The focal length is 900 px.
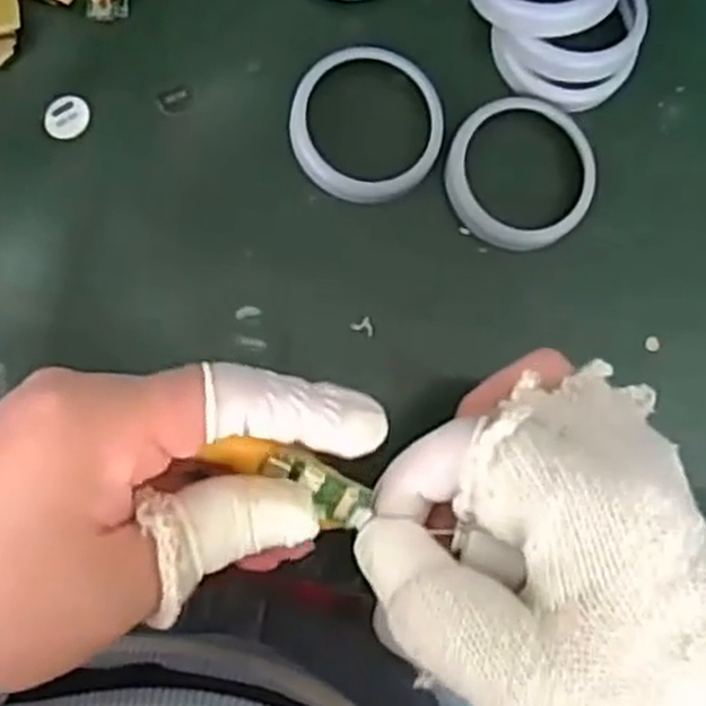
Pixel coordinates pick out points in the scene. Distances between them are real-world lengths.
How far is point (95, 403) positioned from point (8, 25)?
0.610ft

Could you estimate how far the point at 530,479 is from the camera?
230 millimetres

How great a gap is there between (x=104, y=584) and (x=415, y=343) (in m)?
0.164

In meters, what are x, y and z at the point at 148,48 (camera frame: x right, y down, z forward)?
(-0.076, -0.113, 0.336)

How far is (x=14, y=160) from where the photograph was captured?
329 millimetres

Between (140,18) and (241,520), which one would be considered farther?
(140,18)

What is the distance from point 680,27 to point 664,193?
0.072m

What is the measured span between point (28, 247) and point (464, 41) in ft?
0.614

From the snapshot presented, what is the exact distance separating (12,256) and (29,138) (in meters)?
0.044

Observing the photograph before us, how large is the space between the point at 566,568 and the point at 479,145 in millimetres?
184

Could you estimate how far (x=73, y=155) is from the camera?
332mm

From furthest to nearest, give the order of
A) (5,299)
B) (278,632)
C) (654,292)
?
1. (278,632)
2. (654,292)
3. (5,299)

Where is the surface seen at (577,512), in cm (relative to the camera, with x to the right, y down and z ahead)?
(5.6, 4.0, 22.7)

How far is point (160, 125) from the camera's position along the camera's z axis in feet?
1.097

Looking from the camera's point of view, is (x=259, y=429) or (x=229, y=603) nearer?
(x=259, y=429)

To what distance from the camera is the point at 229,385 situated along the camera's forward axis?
0.229m

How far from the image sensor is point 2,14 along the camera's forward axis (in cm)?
33.1

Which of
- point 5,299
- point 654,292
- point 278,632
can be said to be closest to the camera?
point 5,299

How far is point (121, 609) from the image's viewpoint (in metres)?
0.221

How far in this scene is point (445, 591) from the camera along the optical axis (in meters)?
0.230

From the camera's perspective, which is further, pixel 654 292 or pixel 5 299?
pixel 654 292

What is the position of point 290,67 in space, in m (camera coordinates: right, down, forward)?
(-0.024, -0.110, 0.347)

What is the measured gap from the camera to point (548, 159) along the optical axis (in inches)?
14.00
